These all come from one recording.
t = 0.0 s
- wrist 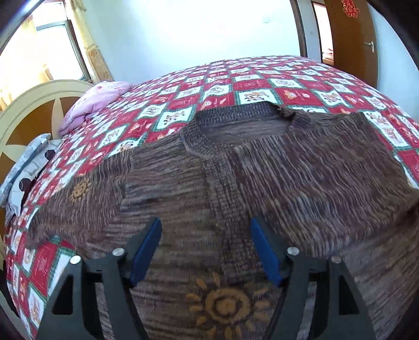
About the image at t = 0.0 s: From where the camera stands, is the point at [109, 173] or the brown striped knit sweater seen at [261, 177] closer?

The closer one is the brown striped knit sweater seen at [261, 177].

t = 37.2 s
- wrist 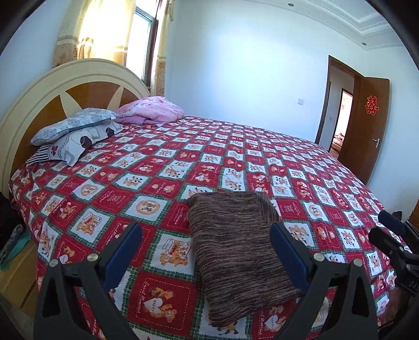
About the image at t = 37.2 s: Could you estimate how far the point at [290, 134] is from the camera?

About 2.215 m.

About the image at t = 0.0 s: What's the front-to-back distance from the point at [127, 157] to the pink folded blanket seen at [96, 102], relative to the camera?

by 0.563 m

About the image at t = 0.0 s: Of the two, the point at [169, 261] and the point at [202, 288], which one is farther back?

The point at [169, 261] is farther.

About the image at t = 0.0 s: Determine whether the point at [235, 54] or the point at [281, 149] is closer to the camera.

The point at [281, 149] is closest.

